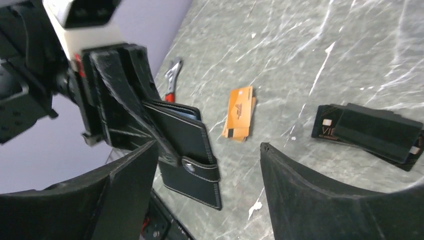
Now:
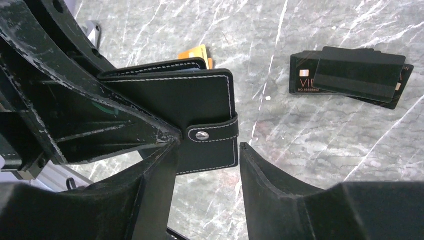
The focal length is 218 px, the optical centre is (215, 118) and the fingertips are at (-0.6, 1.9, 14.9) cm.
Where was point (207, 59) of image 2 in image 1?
[251, 98]
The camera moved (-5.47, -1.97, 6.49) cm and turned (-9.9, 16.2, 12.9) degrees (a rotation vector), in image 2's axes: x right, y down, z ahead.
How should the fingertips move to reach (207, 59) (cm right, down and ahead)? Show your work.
Match in image 1: (251, 98)
Lens distortion: small
With the camera's turn undone = (251, 98) rotated by (9.9, -16.2, -12.9) degrees = (180, 58)
Shift in x = 180 − 207 = -27 px
Pixels from centre = 180 − 215 = -35 px
Depth = (focal length × move right − pixels from centre × move ahead) ÷ shift = (218 × (-5.47) − (-35) × 6.49) ÷ (-27) = (-1192.46 − (-227.15)) ÷ (-27) = -965.31 ÷ (-27) = 35.8 cm
Right of the camera = (x − centre x) × depth ÷ focal length = (207 − 215) × 35.8 ÷ 218 = -1.3 cm
Down from the camera = (y − centre y) × depth ÷ focal length = (59 − 118) × 35.8 ÷ 218 = -9.7 cm
From the fingertips = (right, down, depth) − fingertips = (-1.3, -9.7, 35.8) − (-0.6, 1.9, 14.9) = (-0.7, -11.6, 20.9) cm
Would the fingertips close on that exact spot? no
